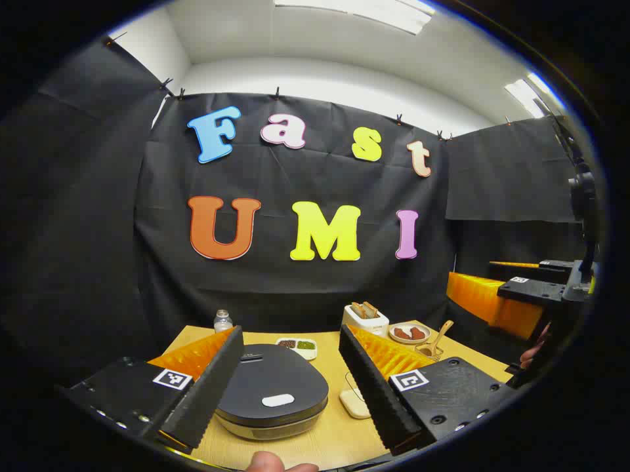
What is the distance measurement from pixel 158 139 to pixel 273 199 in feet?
2.28

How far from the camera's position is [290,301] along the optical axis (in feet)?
2.97

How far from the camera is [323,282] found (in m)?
0.95

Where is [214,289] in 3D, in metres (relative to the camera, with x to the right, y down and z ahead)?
(-0.438, 0.267, 0.815)

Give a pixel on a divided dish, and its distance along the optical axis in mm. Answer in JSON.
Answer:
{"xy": [298, 345], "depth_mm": 675}

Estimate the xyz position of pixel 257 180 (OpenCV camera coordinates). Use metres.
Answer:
(-0.259, -0.289, 0.902)

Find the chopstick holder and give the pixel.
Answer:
(429,351)

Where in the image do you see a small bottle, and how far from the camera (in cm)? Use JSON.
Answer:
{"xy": [223, 320], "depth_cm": 55.0}

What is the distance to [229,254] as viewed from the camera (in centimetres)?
85.2

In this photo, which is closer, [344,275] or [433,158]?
[344,275]

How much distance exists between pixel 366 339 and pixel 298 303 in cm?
84.7

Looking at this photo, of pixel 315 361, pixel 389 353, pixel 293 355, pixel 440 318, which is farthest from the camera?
pixel 440 318

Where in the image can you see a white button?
[277,400]

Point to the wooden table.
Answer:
(333, 438)

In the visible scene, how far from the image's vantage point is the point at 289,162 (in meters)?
0.94

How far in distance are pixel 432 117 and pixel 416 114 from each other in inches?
5.93

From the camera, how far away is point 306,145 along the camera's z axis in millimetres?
957

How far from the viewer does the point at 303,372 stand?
0.991 ft

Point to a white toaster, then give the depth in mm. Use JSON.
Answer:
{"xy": [371, 326], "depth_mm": 608}

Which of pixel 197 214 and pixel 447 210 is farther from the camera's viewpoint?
pixel 447 210

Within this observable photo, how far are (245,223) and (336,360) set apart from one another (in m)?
0.72

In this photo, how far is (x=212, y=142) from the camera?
2.716ft

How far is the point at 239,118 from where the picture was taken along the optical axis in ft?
2.82
